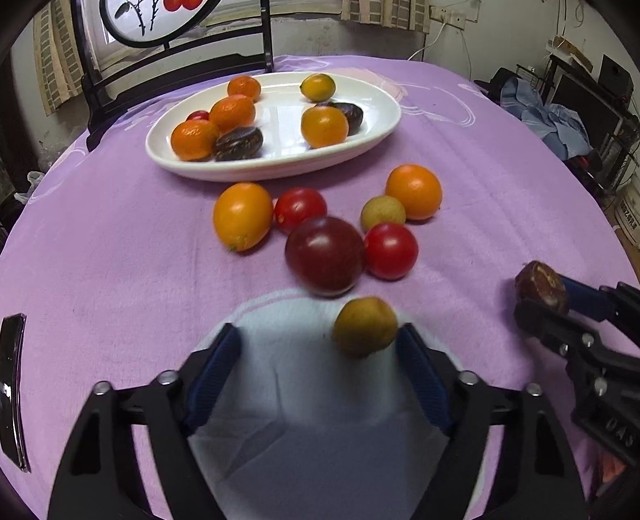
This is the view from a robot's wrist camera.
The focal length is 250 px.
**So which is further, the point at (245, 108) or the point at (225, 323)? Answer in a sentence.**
Comparing the point at (225, 323) and the point at (245, 108), the more distant object is the point at (245, 108).

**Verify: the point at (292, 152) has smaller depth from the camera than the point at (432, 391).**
nope

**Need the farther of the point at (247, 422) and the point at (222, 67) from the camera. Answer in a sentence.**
When the point at (247, 422) and the point at (222, 67) are compared by camera distance, the farther is the point at (222, 67).

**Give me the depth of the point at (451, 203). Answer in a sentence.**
In this image, the depth of the point at (451, 203) is roughly 0.174 m.

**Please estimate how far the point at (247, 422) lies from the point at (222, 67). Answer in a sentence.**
The straight-line distance between the point at (247, 422) and the point at (222, 67) is 0.471 m.

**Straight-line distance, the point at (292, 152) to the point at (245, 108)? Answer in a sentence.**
The actual distance between the point at (292, 152) and the point at (245, 108) is close to 0.066 m.

